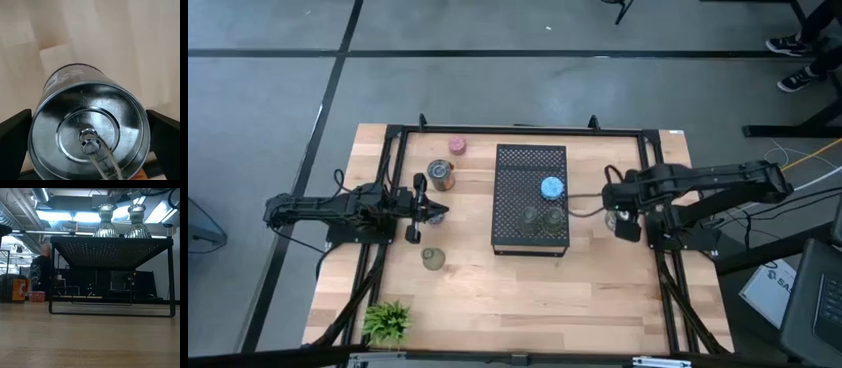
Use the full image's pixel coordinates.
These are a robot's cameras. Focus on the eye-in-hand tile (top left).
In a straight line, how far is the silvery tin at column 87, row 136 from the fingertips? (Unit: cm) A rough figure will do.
2 cm.
